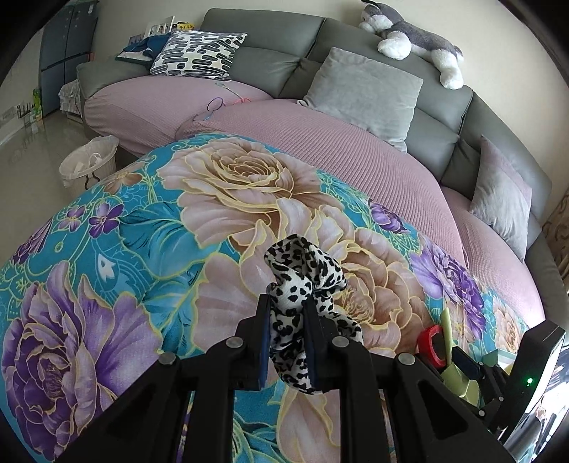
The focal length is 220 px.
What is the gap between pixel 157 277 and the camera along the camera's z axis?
161 mm

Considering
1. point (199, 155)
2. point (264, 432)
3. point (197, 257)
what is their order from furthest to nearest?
1. point (199, 155)
2. point (197, 257)
3. point (264, 432)

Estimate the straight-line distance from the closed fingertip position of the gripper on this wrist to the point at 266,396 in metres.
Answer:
0.08

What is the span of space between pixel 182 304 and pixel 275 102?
0.68 metres

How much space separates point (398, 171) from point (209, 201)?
1.514ft

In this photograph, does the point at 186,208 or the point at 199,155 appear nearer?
the point at 186,208

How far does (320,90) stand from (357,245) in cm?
64.7

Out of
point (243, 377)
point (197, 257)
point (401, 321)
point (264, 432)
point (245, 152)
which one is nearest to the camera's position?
point (243, 377)

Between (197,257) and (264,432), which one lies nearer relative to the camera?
(264,432)

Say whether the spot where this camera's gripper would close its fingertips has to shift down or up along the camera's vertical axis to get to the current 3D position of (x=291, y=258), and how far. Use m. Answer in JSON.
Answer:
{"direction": "up", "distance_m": 0.027}

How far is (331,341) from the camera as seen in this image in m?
0.08

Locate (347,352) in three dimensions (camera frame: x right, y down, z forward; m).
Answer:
(0.023, 0.037, 0.068)

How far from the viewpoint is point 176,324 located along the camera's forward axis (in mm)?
145

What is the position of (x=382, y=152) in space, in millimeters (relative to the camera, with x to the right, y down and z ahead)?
(265, -248, 508)

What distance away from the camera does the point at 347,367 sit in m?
0.06

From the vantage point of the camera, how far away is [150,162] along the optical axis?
0.24m

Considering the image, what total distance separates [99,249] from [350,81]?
32.87 inches

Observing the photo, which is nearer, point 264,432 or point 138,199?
point 264,432

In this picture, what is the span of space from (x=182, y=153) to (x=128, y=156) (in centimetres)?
50.1

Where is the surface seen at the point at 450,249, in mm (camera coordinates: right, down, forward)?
(340, 8, 351)

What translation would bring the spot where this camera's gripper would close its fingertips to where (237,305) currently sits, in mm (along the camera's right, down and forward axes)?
(-37, 13, 37)

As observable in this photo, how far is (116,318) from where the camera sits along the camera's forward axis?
12.9 centimetres

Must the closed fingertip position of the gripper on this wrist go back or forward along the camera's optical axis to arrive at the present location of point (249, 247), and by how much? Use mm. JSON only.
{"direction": "forward", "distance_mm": 72}

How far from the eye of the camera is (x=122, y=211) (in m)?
0.18

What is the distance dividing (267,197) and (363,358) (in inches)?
8.64

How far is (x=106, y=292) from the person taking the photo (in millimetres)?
136

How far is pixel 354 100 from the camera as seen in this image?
1.943 feet
